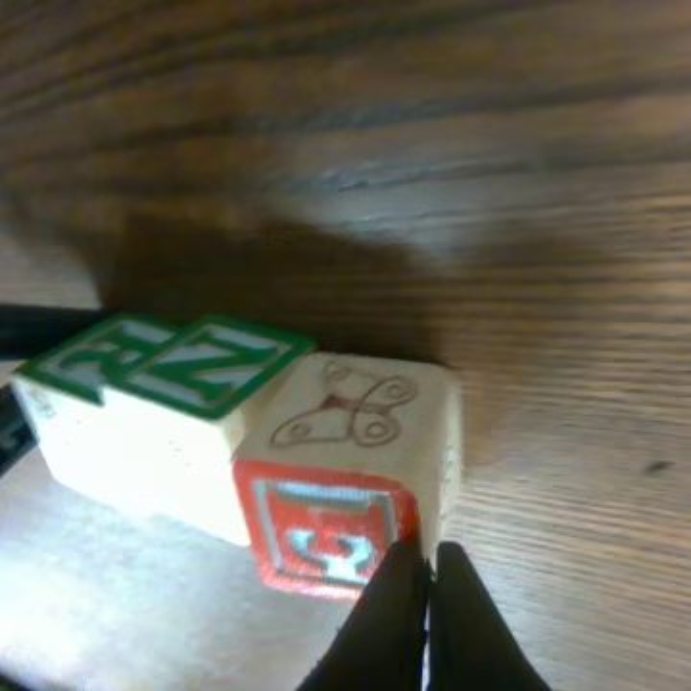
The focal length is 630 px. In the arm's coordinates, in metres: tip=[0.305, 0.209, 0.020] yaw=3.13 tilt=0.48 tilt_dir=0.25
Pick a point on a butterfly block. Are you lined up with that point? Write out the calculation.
Butterfly block: at (346, 459)
Where the gripper would land: (496, 453)
Error right in the image ~ -0.014 m
Error up in the image ~ 0.015 m
Image right, in the arm's axes = (cos(yaw), sin(yaw)) = (cos(3.13), sin(3.13)) = (-1.000, 0.012)
Image up, in the arm's axes = (-sin(yaw), cos(yaw)) = (-0.012, -1.000)
Move = error right * image right + error up * image up = -0.014 * (-1.000, 0.012) + 0.015 * (-0.012, -1.000) = (0.014, -0.015) m
Goal = tip + move = (0.305, 0.209) + (0.014, -0.015) = (0.319, 0.194) m
Distance to move = sqrt(0.014**2 + (-0.015)**2) = 0.021 m
Lined up (within 0.02 m)? 0.021 >= 0.02, so no
